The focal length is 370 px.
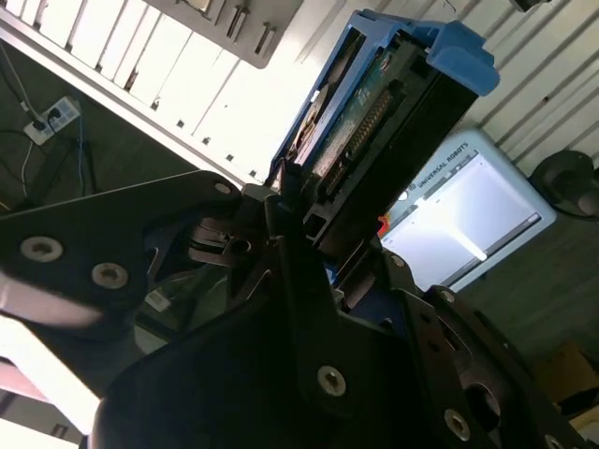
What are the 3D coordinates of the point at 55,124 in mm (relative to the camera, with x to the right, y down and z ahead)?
(-887, -360, 1347)

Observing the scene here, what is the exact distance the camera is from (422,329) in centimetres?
8.9

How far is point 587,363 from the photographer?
69.84 inches

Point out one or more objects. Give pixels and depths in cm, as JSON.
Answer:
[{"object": "disk", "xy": [374, 112], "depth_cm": 11.6}]

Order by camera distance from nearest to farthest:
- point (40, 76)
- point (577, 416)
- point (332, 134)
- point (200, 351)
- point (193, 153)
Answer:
1. point (200, 351)
2. point (332, 134)
3. point (193, 153)
4. point (40, 76)
5. point (577, 416)

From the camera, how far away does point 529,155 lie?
512 millimetres

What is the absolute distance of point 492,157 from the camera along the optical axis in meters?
0.478

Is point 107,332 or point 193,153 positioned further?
point 193,153

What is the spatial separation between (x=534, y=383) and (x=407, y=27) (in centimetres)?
11.0

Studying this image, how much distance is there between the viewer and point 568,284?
1694 millimetres

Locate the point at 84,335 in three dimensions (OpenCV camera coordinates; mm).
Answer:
(-37, 20, 65)

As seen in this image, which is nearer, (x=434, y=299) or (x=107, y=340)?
(x=107, y=340)

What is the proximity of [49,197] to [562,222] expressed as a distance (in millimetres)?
2109

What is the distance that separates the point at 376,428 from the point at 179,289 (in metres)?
1.816

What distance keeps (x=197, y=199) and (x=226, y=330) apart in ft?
0.136

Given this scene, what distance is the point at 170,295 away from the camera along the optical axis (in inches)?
70.10

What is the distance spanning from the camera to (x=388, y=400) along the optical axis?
73 millimetres

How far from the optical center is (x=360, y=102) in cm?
12.9
